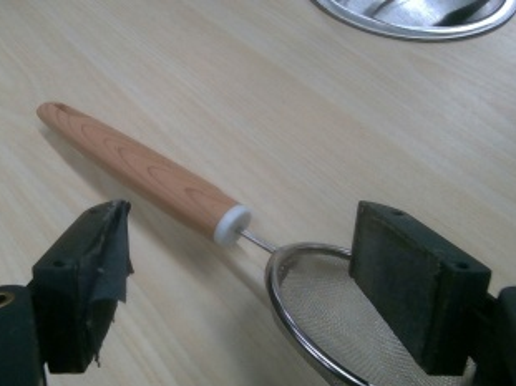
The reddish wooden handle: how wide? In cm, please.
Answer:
1.7 cm
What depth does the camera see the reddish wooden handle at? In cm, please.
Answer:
14.3 cm
